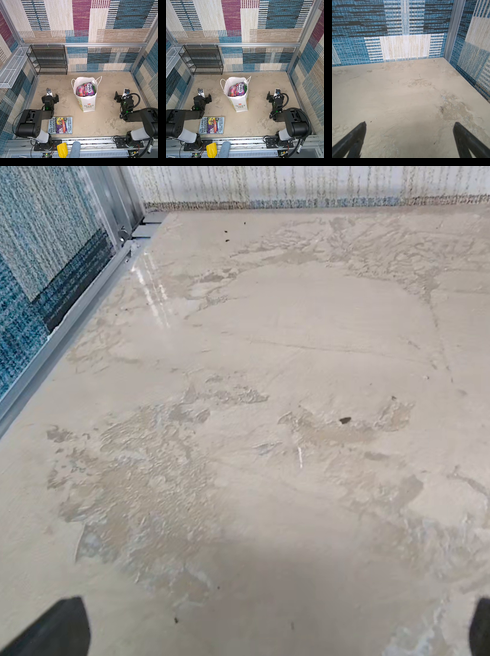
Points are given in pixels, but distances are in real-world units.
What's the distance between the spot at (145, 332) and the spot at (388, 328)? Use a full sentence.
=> The vector from the spot at (145, 332) to the spot at (388, 328) has a length of 0.175 m.
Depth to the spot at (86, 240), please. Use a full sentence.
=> The spot at (86, 240) has a depth from the camera of 0.436 m.
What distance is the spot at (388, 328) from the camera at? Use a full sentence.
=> The image puts the spot at (388, 328) at a depth of 0.256 m.
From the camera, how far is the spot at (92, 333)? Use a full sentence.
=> From the lens, the spot at (92, 333) is about 0.310 m away.
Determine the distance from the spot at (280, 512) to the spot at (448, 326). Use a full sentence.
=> The spot at (448, 326) lies at a distance from the spot at (280, 512) of about 0.159 m.
